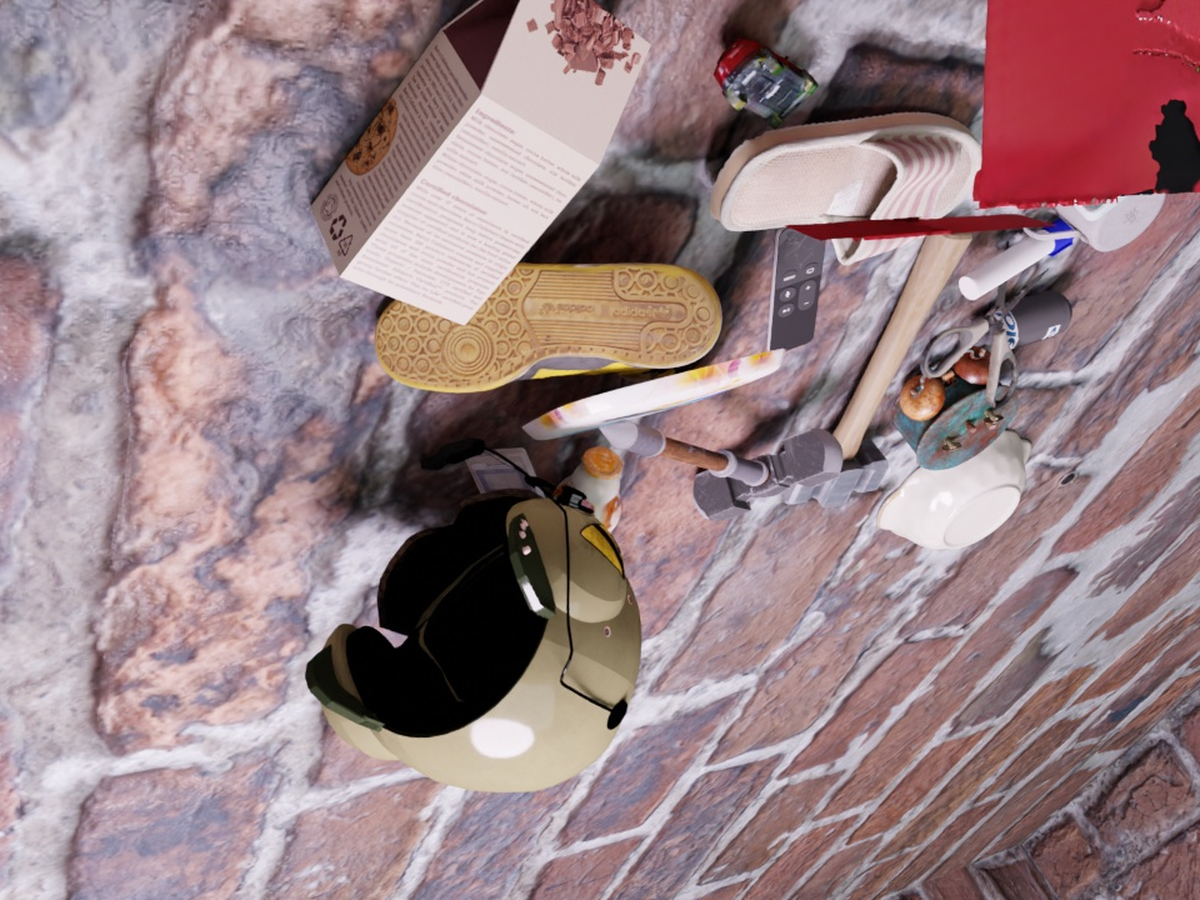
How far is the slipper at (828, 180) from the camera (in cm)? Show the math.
Edge pixels: (710, 202), (980, 166)
Real span across the view ≈ 20.6 cm
Span in the image = √((980 - 710)² + (202 - 166)²) = 272 px
Focal length ≈ 1150 px
Distance from the camera = focal length × real span / span in the image = 1150 × 20.6 / 272 = 87.1 cm
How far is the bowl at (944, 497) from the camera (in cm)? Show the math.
Edge pixels: (876, 522), (1028, 456)
Real span across the view ≈ 19.8 cm
Span in the image = √((1028 - 876)² + (522 - 456)²) = 166 px
Distance from the camera = focal length × real span / span in the image = 1150 × 19.8 / 166 = 137.2 cm
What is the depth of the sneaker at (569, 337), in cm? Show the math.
Edge pixels: (375, 345), (720, 304)
Real span across the view ≈ 24.8 cm
Span in the image = √((720 - 375)² + (345 - 304)²) = 347 px
Distance from the camera = focal length × real span / span in the image = 1150 × 24.8 / 347 = 82.2 cm
